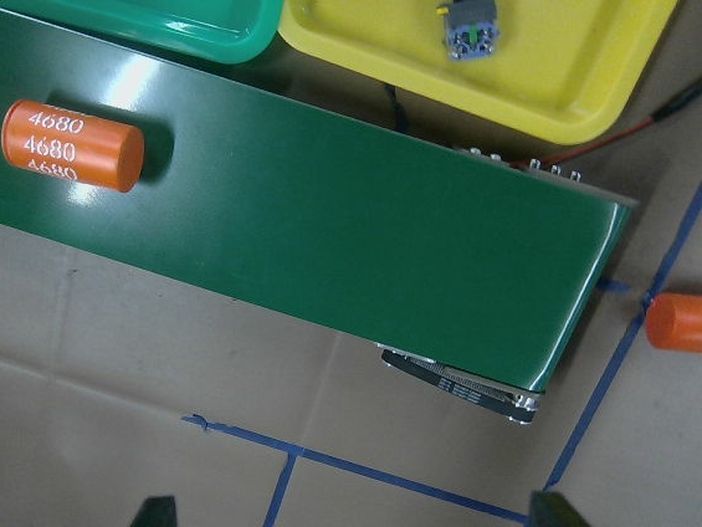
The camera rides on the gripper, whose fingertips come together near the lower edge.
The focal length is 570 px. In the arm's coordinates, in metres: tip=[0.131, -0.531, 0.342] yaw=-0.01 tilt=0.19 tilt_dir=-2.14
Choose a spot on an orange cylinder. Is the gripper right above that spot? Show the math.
Orange cylinder: at (46, 139)
Where the gripper would land: (361, 285)
Offset right in the picture ≈ -0.208 m
Offset up in the picture ≈ 0.105 m
Picture right, in the arm's axes = (cos(yaw), sin(yaw)) = (cos(-0.01), sin(-0.01)) = (1.000, -0.010)
Picture up, in the arm's axes = (-sin(yaw), cos(yaw)) = (0.010, 1.000)
Move = offset right × picture right + offset up × picture up = -0.208 × (1.000, -0.010) + 0.105 × (0.010, 1.000) = (-0.207, 0.107) m
Goal = tip + move = (0.131, -0.531) + (-0.207, 0.107) = (-0.076, -0.424) m
Length of the move = √((-0.207)² + 0.107²) = 0.233 m
Lined up (within 0.02 m)? 0.233 ≥ 0.02, so no
